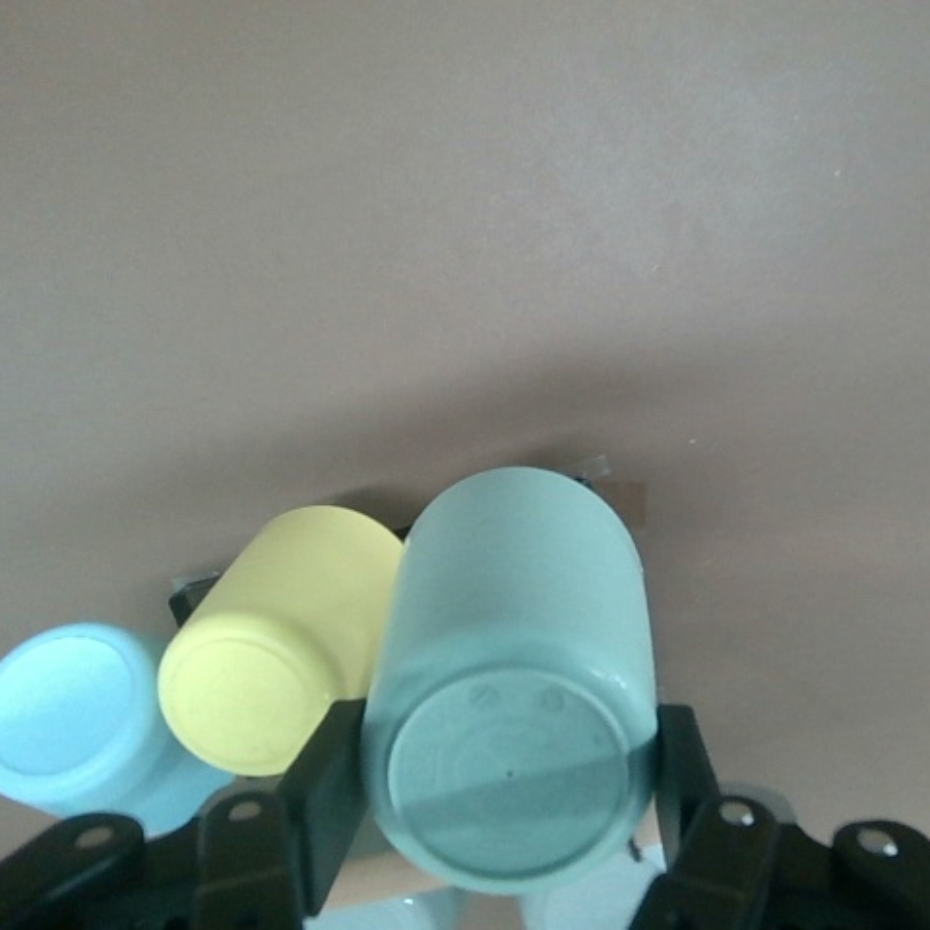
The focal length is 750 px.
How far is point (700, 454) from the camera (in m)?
0.366
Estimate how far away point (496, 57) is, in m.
0.326
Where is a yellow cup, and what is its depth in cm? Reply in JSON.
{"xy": [274, 663], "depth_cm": 22.3}
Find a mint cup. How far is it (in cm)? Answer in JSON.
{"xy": [506, 679], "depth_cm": 13.0}
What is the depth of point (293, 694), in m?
0.224
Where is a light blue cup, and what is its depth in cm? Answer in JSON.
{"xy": [64, 721], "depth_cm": 24.1}
